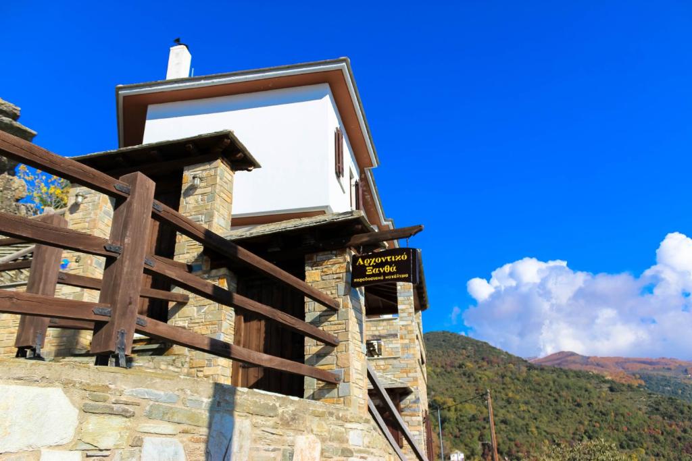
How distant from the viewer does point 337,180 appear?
1297cm

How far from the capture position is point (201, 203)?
31.2 ft

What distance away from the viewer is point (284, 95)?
1316 cm

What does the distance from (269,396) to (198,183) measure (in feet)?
18.4

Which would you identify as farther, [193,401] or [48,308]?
[193,401]

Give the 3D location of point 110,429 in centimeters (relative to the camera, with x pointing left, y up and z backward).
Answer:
(164, -139, -354)

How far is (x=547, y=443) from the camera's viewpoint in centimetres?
3278

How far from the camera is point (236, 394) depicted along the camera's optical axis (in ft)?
15.4

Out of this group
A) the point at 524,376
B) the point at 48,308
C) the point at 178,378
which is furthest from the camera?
the point at 524,376

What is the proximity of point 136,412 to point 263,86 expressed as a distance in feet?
35.3

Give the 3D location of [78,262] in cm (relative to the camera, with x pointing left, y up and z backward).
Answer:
(501, -59, -951)

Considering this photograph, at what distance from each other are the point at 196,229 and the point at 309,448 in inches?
106

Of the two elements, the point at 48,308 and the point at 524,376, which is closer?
the point at 48,308

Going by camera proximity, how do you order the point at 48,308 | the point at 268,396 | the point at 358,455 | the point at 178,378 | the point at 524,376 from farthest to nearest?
the point at 524,376, the point at 358,455, the point at 268,396, the point at 178,378, the point at 48,308

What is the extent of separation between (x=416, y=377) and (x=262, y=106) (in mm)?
8863

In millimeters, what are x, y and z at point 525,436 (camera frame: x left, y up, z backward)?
(-13004, -14939, -36844)

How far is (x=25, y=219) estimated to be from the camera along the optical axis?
132 inches

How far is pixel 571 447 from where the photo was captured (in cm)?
3516

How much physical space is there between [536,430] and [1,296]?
40.7 metres

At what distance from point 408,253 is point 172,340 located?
3.98 m

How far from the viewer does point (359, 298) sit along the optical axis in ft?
25.9

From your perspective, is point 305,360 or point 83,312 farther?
point 305,360

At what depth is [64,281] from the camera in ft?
19.1
